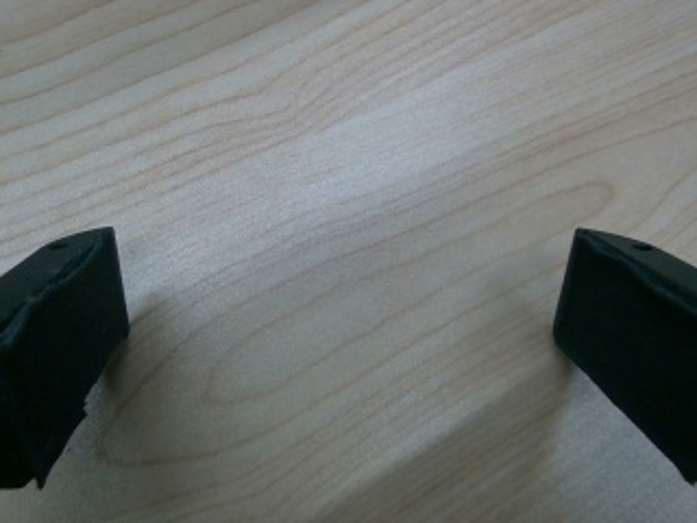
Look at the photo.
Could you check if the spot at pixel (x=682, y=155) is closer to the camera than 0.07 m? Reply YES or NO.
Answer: NO
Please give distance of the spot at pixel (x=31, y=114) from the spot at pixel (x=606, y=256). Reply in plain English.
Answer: The estimated distance from the spot at pixel (x=606, y=256) to the spot at pixel (x=31, y=114) is 0.130 m.
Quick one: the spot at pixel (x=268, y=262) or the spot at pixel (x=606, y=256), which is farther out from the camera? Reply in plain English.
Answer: Between the spot at pixel (x=268, y=262) and the spot at pixel (x=606, y=256), the one that lies farther from the camera is the spot at pixel (x=268, y=262).
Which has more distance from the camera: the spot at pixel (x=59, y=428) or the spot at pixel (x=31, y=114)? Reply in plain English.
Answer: Of the spot at pixel (x=31, y=114) and the spot at pixel (x=59, y=428), the camera is farther from the spot at pixel (x=31, y=114).
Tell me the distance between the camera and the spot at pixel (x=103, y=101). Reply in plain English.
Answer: The spot at pixel (x=103, y=101) is at a depth of 0.115 m.
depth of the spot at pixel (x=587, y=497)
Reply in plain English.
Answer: The estimated depth of the spot at pixel (x=587, y=497) from the camera is 0.091 m.
